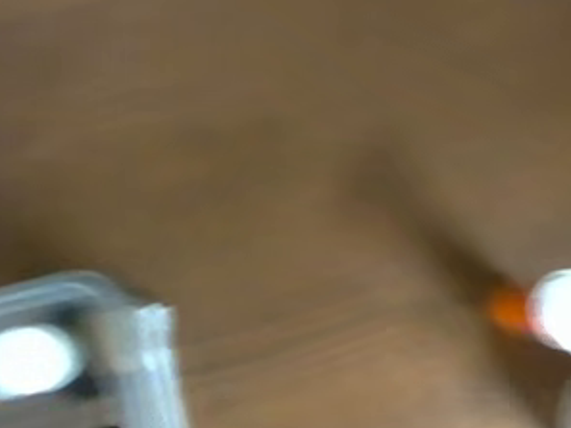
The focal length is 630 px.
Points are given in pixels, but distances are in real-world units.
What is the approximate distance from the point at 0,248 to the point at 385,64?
0.27 meters

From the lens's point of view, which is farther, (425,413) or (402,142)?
(402,142)

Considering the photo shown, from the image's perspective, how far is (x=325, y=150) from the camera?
407 mm

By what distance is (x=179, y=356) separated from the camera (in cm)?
40.0

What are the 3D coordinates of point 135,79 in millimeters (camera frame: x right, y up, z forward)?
(-96, 88, 429)

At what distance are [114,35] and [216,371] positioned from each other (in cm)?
23.0

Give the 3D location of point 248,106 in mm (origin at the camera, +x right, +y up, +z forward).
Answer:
(-22, 70, 418)

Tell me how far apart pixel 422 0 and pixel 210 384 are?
285 mm

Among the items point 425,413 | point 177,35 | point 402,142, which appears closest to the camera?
point 425,413

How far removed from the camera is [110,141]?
1.396 feet

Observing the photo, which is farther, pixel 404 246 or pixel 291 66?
pixel 291 66

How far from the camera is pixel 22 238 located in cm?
42.3

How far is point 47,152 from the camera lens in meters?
0.43

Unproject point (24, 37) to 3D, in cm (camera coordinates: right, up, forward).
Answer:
(-16.9, 11.6, 44.3)

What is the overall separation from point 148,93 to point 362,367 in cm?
22.5

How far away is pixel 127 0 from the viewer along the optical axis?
43.8 centimetres

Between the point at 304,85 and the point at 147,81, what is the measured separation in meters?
0.10

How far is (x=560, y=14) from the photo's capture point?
400 millimetres

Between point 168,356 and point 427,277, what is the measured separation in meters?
0.17

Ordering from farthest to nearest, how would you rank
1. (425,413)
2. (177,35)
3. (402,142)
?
(177,35) → (402,142) → (425,413)

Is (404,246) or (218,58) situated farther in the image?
(218,58)

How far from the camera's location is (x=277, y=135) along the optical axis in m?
0.41

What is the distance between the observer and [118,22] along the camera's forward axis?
0.44m
